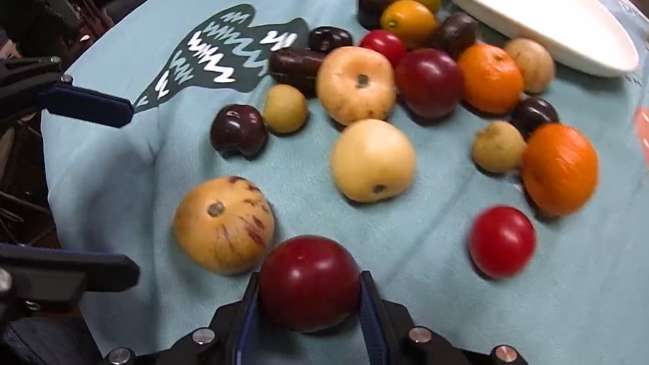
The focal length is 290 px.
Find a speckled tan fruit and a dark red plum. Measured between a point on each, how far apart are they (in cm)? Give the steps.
Speckled tan fruit: pixel (224, 224), depth ≈ 11.7 cm
Dark red plum: pixel (310, 281), depth ≈ 9.7 cm
Difference across the image ≈ 4.0 cm
Depth difference = 11.7 − 9.7 = 2.0 cm
Total distance = √(difference across the image² + depth difference²) = √(4.0² + 2.0²) = 4.5 cm
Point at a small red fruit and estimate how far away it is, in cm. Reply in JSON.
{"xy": [501, 240], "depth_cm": 10.2}
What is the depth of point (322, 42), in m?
0.172
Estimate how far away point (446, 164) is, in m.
0.144
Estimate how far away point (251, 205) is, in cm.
12.3
